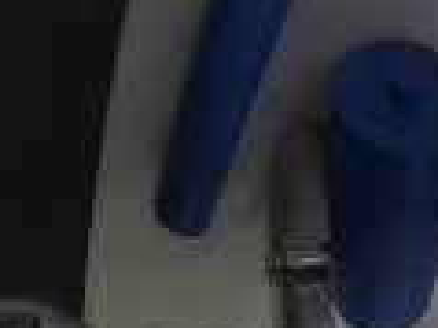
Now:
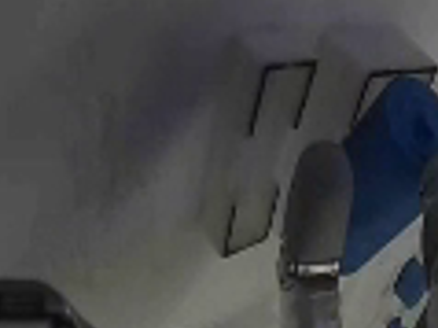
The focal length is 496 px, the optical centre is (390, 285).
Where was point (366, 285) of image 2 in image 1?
out of view
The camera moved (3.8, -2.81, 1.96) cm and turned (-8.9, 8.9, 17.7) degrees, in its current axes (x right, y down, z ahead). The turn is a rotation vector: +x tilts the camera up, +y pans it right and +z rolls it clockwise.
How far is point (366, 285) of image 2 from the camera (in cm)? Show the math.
Same point in image 1: out of view, so can't triangulate
Estimated depth ≈ 28.7 cm
